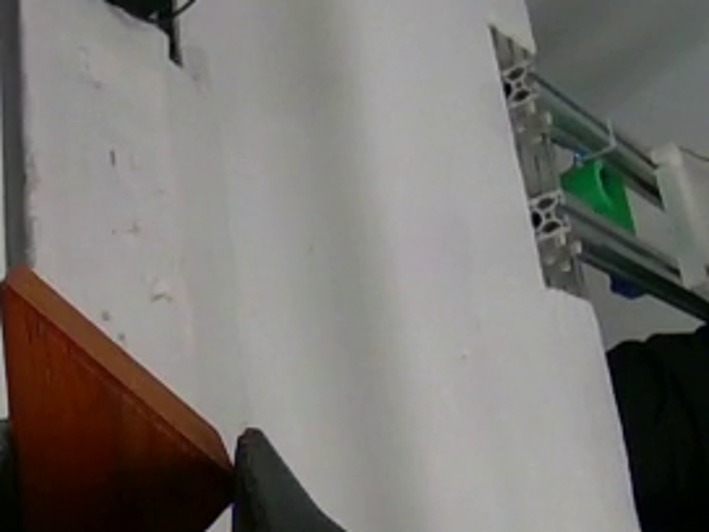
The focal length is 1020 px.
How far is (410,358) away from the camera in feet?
2.07

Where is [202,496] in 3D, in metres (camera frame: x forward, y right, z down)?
(0.135, -0.020, 0.031)

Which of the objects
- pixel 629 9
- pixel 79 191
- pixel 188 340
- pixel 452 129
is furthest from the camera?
pixel 629 9

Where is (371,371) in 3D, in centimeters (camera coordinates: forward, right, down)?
(59.5, 0.8, 6.1)

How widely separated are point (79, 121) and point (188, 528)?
336 millimetres

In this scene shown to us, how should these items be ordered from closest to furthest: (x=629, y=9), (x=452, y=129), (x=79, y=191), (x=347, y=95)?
1. (x=79, y=191)
2. (x=347, y=95)
3. (x=452, y=129)
4. (x=629, y=9)

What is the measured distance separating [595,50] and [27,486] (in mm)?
1231

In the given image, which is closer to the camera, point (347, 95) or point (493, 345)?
point (347, 95)

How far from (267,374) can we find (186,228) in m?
0.09

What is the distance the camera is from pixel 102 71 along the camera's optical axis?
1.521 ft

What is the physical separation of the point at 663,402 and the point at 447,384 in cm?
35.6

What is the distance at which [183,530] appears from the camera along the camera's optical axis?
135 millimetres

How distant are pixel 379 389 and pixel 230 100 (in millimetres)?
184

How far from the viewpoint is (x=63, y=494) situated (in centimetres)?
12.8

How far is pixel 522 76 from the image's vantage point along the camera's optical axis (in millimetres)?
877

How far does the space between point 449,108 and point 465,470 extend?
0.925 feet

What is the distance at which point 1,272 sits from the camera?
0.38m

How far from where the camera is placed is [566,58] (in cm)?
128.7

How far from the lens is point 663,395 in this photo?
3.108ft

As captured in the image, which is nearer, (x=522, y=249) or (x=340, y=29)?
(x=340, y=29)

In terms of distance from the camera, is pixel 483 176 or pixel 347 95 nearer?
pixel 347 95

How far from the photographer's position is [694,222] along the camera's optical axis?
95.2cm

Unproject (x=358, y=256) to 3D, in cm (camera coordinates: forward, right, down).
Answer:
(62.3, 0.1, -0.5)
